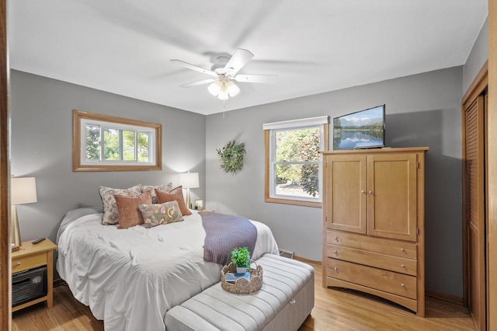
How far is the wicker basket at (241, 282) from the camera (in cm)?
190.4
